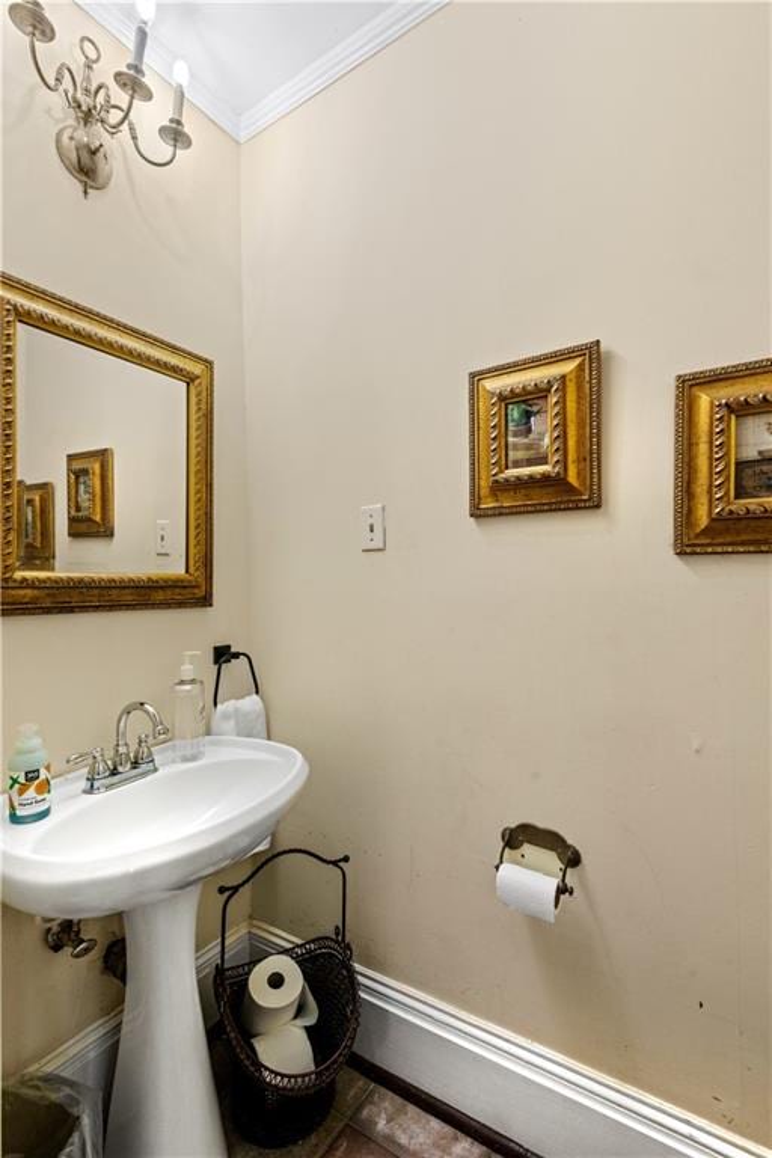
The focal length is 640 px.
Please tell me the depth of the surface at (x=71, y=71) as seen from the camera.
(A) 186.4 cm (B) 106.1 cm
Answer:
B
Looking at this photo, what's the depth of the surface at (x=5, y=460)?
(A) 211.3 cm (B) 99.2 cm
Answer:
B
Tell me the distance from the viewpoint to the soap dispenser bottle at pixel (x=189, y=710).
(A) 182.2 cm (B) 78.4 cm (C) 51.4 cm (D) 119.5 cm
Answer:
D
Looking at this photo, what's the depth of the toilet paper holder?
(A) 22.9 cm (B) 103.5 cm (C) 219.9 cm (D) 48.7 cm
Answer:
B
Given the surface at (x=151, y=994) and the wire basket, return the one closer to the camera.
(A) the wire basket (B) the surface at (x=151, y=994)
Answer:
B
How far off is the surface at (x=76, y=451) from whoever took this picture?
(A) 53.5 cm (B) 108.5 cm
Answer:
B
